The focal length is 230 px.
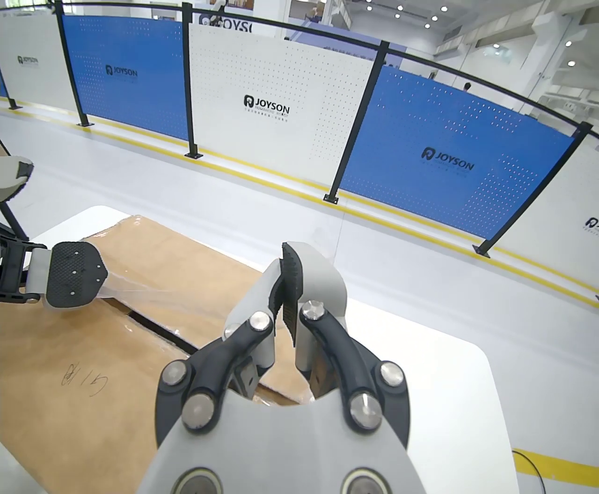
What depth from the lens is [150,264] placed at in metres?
0.265

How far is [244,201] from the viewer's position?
5.978 feet

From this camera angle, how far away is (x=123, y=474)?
0.142 metres

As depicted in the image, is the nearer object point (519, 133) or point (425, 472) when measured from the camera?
point (425, 472)

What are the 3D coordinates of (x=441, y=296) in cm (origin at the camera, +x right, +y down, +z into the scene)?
(96.6, 28.0, 148.0)

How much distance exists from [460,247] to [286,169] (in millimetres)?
1748

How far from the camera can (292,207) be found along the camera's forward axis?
6.177ft

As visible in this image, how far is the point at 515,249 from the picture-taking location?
1.984m

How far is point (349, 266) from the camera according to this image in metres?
1.508

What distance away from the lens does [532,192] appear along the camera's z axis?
1662 mm

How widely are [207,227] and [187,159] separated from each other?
1099mm

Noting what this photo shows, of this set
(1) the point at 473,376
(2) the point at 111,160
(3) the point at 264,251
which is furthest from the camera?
(2) the point at 111,160

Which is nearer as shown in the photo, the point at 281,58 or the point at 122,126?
the point at 281,58

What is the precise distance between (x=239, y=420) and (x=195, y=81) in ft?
8.146

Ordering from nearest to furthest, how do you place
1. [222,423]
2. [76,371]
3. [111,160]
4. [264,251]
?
1. [222,423]
2. [76,371]
3. [264,251]
4. [111,160]

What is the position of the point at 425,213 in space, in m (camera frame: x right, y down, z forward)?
(1.196, -0.371, 2.031)

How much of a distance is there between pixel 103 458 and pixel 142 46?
9.012 feet

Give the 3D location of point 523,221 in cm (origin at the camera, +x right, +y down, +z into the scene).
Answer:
(196.7, -30.2, 182.2)

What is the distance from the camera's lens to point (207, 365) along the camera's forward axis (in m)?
0.076

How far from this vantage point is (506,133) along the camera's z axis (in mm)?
1489

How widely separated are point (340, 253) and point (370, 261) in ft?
0.718

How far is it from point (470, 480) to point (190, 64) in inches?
104.30

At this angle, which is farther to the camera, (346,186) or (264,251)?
(346,186)
